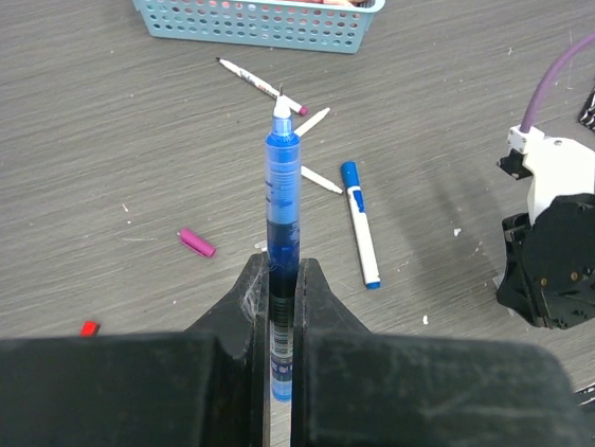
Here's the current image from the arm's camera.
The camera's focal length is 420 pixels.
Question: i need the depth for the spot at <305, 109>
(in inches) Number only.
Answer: 19.4

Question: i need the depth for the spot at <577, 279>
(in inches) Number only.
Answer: 9.6

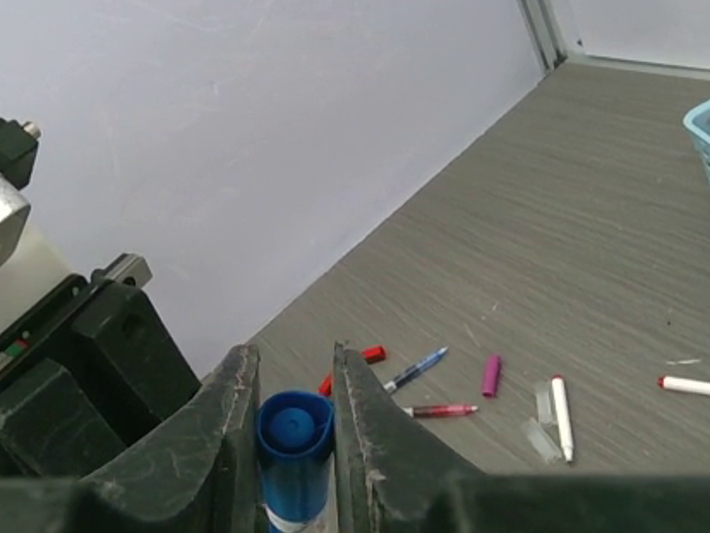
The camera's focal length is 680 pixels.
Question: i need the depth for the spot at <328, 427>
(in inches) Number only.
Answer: 5.0

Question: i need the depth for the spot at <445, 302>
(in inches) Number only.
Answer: 27.8

